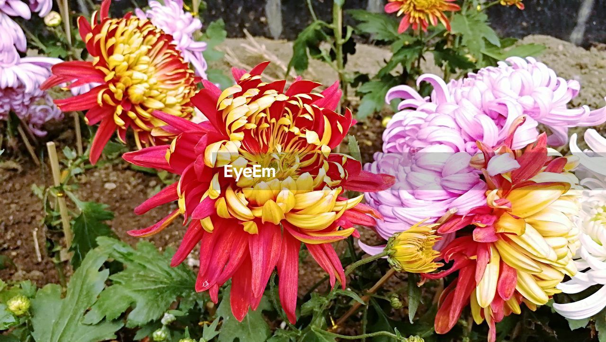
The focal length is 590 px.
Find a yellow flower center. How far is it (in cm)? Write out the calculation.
Pixel: (141, 72)
Opposite edges: (106, 20), (177, 116)
Apparent size = √((177 − 106)² + (116 − 20)²) = 119 px
Real size ≈ 8.4 cm
Distance = focal length × real size / apparent size = 590 × 8.4 / 119 = 41.6 cm
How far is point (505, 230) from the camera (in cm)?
30.5
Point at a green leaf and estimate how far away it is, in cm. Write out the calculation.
Pixel: (140, 283)
Opposite edges: (84, 318), (182, 264)
Apparent size = √((182 − 84)² + (318 − 264)²) = 112 px
Real size ≈ 7.8 cm
Distance = focal length × real size / apparent size = 590 × 7.8 / 112 = 41.1 cm
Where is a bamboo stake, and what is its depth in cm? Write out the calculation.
Pixel: (59, 194)
Opposite edges: (49, 141), (69, 247)
Apparent size = √((69 − 49)² + (247 − 141)²) = 108 px
Real size ≈ 8.3 cm
Distance = focal length × real size / apparent size = 590 × 8.3 / 108 = 45.3 cm
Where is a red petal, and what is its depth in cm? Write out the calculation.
Pixel: (241, 292)
Opposite edges: (237, 320), (246, 257)
Apparent size = √((246 − 237)² + (320 − 257)²) = 64 px
Real size ≈ 3.3 cm
Distance = focal length × real size / apparent size = 590 × 3.3 / 64 = 30.4 cm
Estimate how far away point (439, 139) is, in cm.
33.1
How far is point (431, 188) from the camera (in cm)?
33.1
